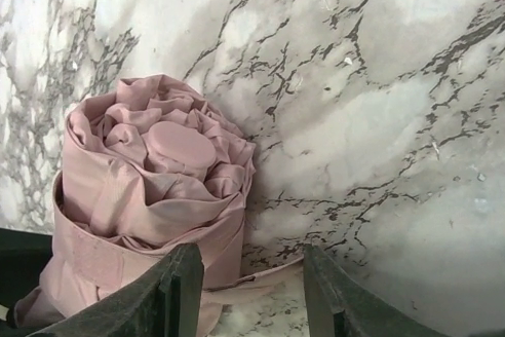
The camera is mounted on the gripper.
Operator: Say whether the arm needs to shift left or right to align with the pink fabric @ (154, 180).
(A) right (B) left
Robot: B
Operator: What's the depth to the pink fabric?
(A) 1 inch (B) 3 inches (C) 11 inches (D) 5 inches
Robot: D
